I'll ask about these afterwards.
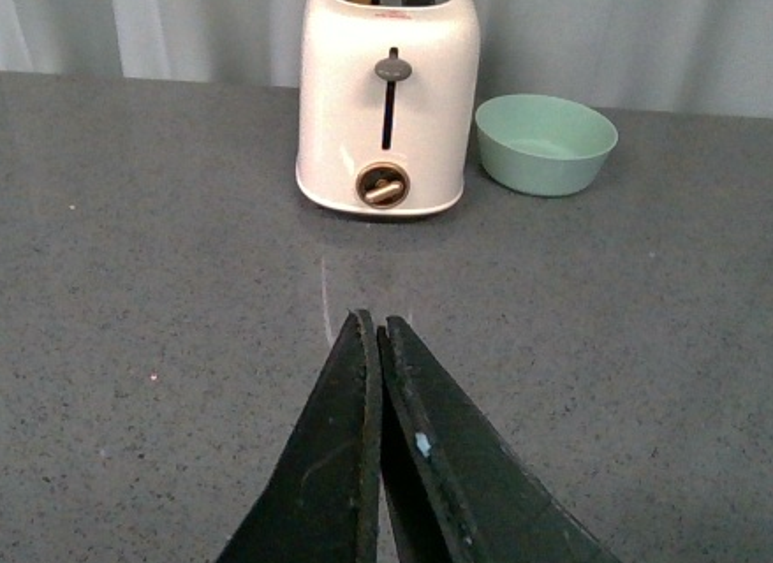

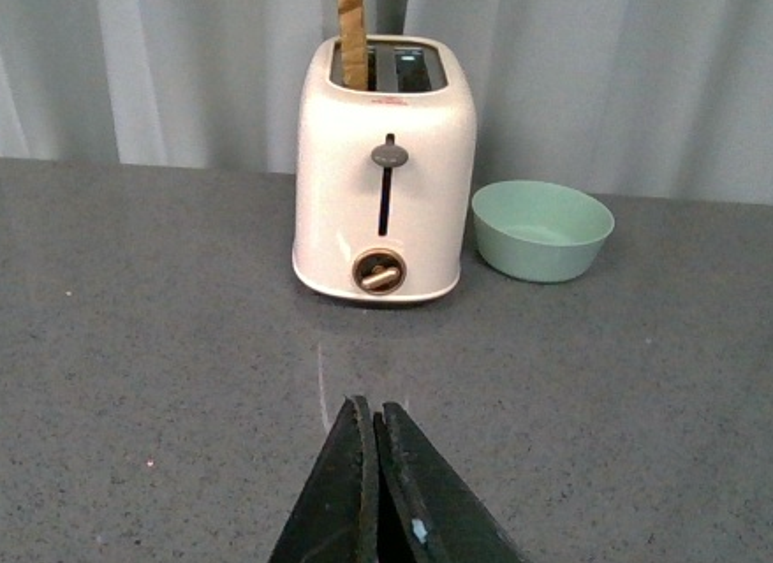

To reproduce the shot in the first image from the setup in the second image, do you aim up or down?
Down
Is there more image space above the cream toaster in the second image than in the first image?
Yes
